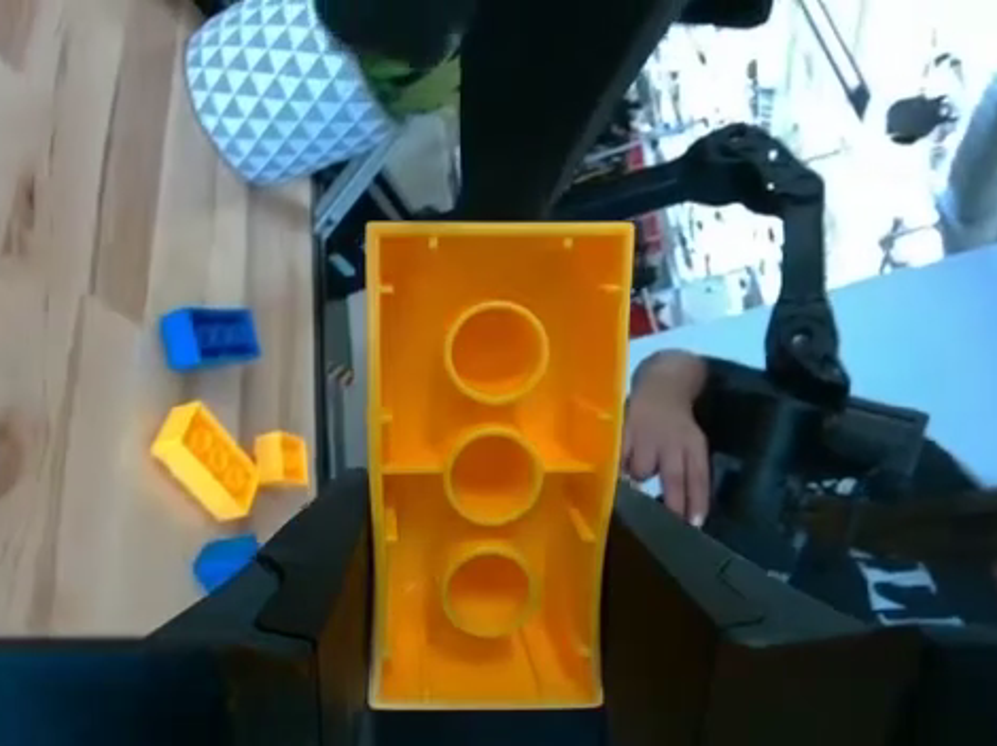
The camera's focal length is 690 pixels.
the orange-yellow block at x=501, y=297, width
No need to be exact.
=> 0.03 meters
Compute the real length of the orange-yellow block at x=501, y=297. No need to be exact.
=> 0.06 meters
Camera distance of the orange-yellow block at x=501, y=297? No need to be exact.
=> 0.09 meters
